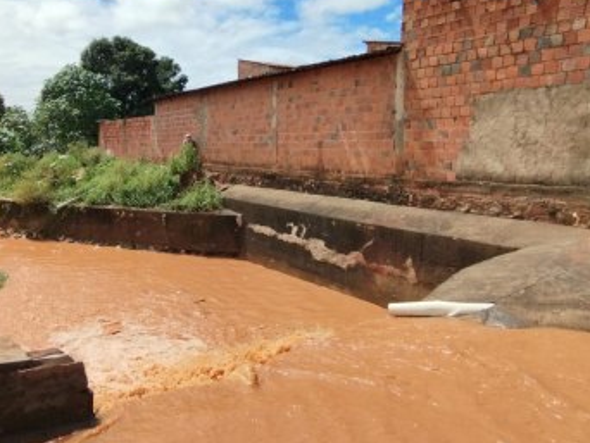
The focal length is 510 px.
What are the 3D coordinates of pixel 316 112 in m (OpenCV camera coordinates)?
(0.32, -1.89, 8.98)

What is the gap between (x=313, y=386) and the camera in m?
3.31

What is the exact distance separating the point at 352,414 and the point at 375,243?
13.0 ft

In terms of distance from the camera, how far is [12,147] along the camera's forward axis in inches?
660

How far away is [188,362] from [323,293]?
315 centimetres

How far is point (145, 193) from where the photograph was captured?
10.1 m

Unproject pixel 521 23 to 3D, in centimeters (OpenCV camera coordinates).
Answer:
(255, -231, 639)

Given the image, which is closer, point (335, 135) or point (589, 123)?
point (589, 123)

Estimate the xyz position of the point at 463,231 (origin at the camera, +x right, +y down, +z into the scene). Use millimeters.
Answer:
(1805, 98, 6138)

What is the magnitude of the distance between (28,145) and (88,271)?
39.0 ft

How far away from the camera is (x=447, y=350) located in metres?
3.69

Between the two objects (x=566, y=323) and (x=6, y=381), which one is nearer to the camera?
(x=6, y=381)

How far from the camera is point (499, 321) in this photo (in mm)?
4172

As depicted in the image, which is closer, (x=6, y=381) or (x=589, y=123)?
(x=6, y=381)

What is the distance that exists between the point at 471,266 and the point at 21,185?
9.44 m

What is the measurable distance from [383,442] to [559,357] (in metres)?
1.46

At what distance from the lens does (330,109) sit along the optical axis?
8720 millimetres

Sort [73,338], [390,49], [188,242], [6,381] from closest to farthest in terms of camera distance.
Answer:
[6,381] < [73,338] < [390,49] < [188,242]

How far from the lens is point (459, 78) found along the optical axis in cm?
696

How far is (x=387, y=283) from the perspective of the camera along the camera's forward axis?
6647 millimetres

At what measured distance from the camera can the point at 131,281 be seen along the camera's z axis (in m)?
7.37

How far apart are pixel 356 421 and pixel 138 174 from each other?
8.90m

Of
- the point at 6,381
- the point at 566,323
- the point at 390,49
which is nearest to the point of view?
the point at 6,381
